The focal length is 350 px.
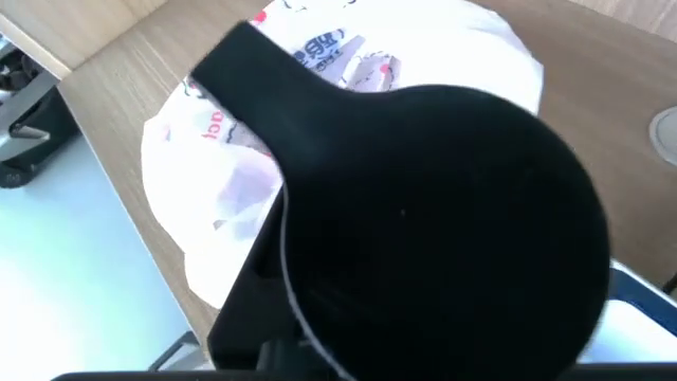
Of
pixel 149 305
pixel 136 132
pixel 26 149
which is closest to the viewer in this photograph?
pixel 136 132

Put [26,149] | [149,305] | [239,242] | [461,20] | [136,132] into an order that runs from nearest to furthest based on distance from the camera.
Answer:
[461,20] < [239,242] < [136,132] < [149,305] < [26,149]

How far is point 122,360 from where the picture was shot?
97.3 cm

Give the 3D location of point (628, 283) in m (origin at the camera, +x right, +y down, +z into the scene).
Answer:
(0.149, 0.049, 0.175)

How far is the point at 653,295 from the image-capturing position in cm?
17.0

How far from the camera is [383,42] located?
315mm

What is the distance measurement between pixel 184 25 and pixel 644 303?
0.539 m

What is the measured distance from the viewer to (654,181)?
0.862 ft

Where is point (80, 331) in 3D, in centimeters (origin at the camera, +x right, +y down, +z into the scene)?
(-76.3, 43.2, 102.1)

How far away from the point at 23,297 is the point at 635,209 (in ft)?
4.969

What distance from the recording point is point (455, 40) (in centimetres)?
22.9

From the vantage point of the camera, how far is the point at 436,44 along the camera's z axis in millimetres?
247

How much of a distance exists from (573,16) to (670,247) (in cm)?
23.8

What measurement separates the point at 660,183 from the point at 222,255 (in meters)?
0.339

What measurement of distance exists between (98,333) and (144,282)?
18.3cm

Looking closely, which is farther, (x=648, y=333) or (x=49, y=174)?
(x=49, y=174)

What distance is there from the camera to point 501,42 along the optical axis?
209 mm

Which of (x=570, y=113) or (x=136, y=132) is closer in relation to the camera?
(x=570, y=113)

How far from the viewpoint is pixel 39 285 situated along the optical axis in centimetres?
110.4

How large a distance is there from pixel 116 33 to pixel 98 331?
0.939 meters

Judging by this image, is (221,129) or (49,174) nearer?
(221,129)

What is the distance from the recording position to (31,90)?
1.225 m

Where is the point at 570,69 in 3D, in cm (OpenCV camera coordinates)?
(21.8, -11.0, 32.1)
